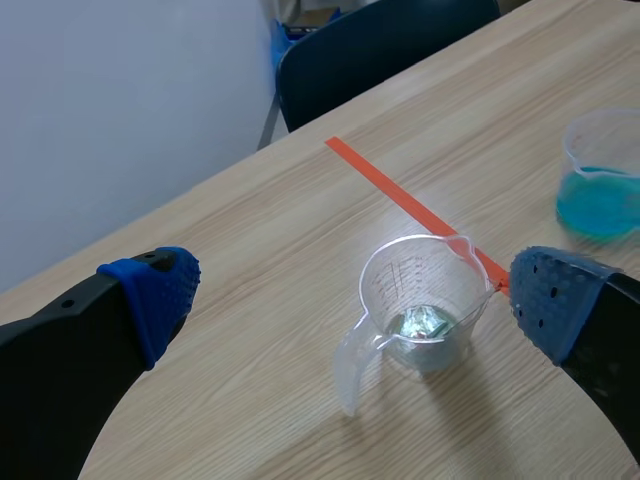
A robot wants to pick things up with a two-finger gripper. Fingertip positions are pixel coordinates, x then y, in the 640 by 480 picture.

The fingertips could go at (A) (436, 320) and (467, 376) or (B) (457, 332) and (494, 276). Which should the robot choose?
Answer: A

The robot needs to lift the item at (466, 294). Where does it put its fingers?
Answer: [[344, 317], [404, 322]]

